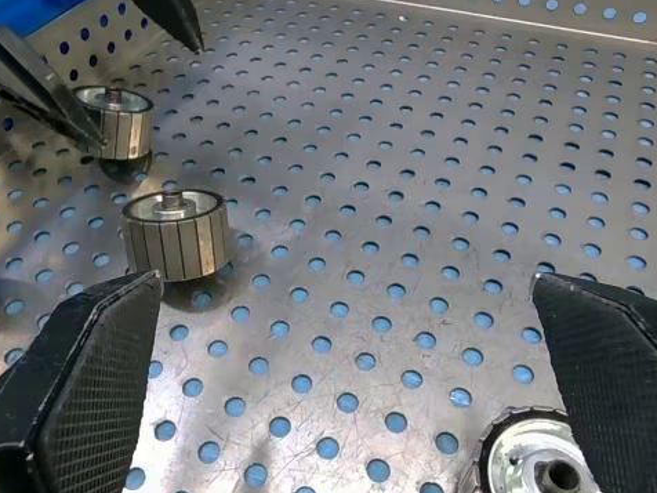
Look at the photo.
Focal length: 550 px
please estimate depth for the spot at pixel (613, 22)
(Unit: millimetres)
317 millimetres
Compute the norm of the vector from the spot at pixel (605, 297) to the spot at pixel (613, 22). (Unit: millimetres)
292 millimetres
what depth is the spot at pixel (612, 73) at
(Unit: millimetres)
294 millimetres
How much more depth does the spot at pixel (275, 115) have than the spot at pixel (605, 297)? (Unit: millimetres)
183 millimetres
